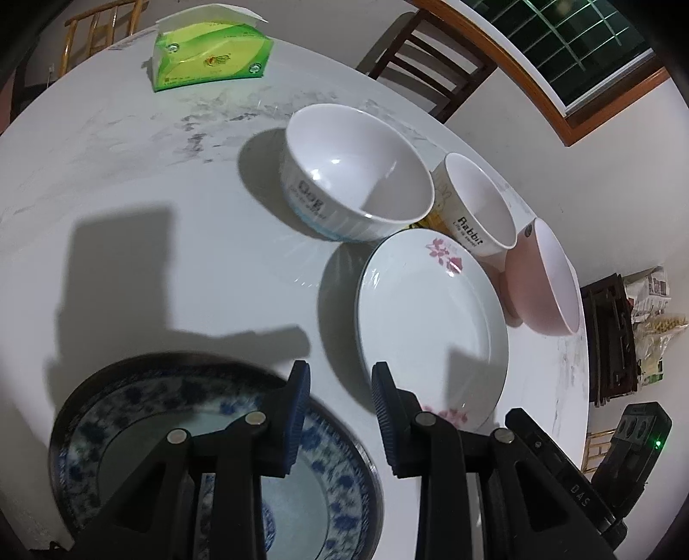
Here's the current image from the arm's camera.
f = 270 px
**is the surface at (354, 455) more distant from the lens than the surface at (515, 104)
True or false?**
false

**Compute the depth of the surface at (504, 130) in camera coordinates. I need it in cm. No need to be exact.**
Looks like 77 cm.

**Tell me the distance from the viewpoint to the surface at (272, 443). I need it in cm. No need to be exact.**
About 7 cm.

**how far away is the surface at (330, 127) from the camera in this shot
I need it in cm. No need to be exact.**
Somewhere near 18 cm.

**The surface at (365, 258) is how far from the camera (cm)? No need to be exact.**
It's 21 cm away.

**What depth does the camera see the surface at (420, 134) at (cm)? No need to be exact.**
Approximately 34 cm.

